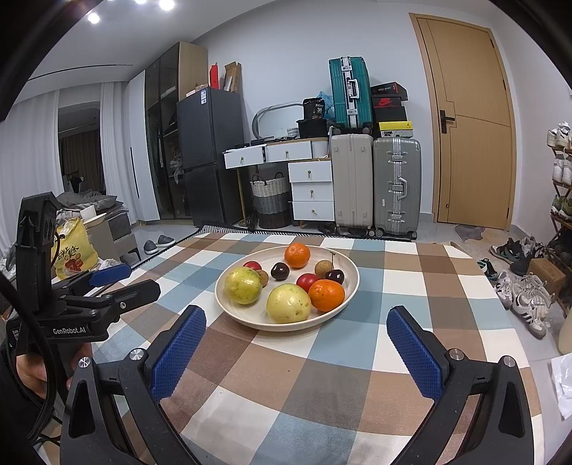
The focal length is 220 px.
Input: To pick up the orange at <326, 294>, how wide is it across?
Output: roughly 3.8 cm
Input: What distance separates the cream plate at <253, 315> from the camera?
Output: roughly 26.1 cm
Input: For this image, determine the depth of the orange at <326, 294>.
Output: roughly 23.4 cm
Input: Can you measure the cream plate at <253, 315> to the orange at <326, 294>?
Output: roughly 9.7 cm
